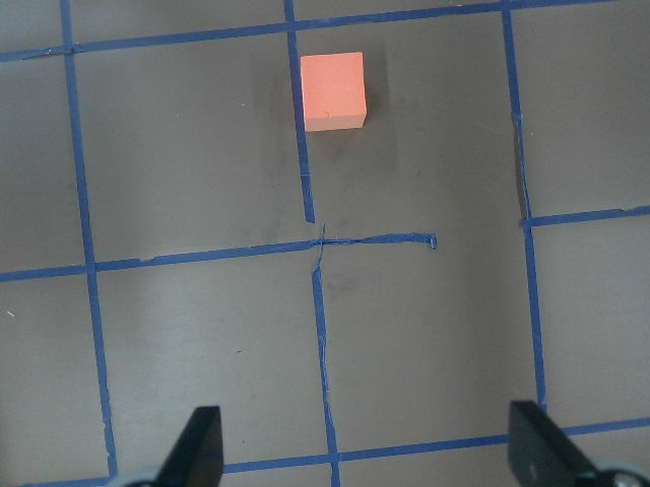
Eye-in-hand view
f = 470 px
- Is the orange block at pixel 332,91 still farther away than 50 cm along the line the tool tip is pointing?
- No.
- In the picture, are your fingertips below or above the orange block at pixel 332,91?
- Below.
